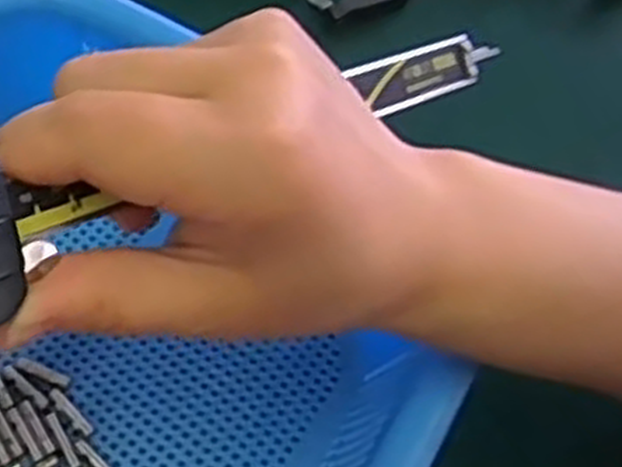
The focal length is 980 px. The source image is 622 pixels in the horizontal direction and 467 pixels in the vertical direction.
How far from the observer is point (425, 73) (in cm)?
32.4

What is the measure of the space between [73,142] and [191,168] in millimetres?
25

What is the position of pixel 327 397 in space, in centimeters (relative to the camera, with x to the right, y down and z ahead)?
(0.3, 5.6, 35.3)

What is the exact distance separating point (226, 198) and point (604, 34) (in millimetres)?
285

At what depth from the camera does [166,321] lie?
22.4 centimetres

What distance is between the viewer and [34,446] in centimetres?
32.3

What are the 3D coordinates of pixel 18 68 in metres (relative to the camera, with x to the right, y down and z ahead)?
(-0.104, -0.060, 0.341)

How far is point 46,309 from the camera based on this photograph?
0.21m

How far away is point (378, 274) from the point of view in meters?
0.24

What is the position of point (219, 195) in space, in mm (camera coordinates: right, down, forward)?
(-19, -8, 207)

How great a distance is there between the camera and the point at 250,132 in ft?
0.67

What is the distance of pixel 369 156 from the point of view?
0.24m

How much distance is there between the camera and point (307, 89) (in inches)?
8.59

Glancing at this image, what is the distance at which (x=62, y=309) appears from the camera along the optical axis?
0.690 ft
